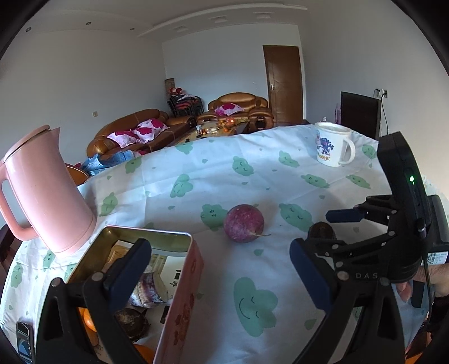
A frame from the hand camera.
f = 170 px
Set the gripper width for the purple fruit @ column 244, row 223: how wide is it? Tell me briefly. Roughly 5.0 centimeters.
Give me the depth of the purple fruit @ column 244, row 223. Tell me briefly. Maybe 19.9 centimeters.
